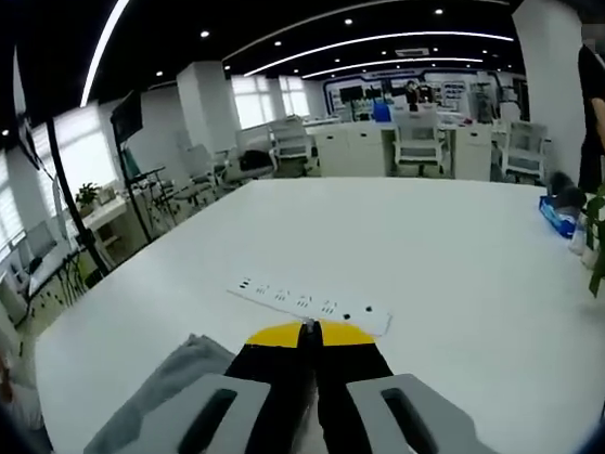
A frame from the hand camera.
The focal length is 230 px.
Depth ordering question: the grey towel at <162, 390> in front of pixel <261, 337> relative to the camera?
Nope
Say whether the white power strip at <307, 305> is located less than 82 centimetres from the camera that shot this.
Yep
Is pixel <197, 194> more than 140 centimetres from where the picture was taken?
Yep
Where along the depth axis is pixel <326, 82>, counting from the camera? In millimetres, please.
About 5583 millimetres
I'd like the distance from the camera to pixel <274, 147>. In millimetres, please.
About 2689 millimetres
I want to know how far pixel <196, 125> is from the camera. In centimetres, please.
About 380.1 centimetres
